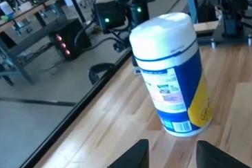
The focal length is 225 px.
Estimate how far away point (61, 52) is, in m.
3.992
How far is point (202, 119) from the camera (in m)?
0.438
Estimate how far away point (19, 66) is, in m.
3.638
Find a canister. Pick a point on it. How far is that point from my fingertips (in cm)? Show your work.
Where the fingertips would meet: pixel (176, 152), depth ≈ 11.0 cm
Canister: pixel (171, 72), depth ≈ 35.4 cm
Forward = object depth − fingertip depth = 35.4 − 11.0 = 24.4 cm
Right of the fingertips ≈ 1.5 cm
Down from the fingertips ≈ -8.3 cm
Straight-line distance = √(forward² + right² + down²) = √(24.4² + 1.5² + (-8.3)²) = 25.8 cm
